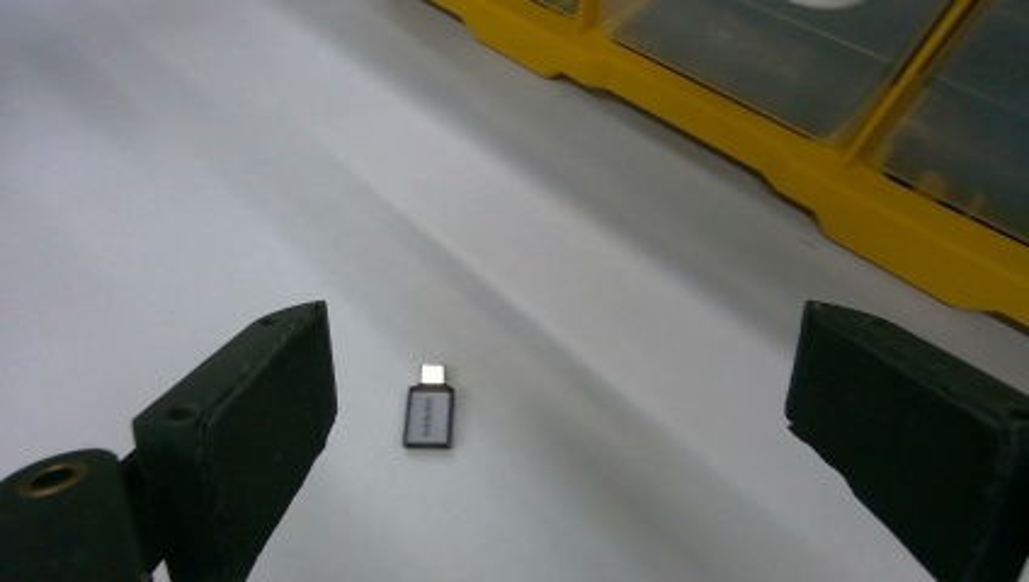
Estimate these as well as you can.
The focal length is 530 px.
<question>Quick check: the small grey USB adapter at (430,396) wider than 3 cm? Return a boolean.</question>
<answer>False</answer>
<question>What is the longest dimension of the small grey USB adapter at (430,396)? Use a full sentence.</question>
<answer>Lengthwise, the small grey USB adapter at (430,396) comes in at around 2.6 cm.</answer>
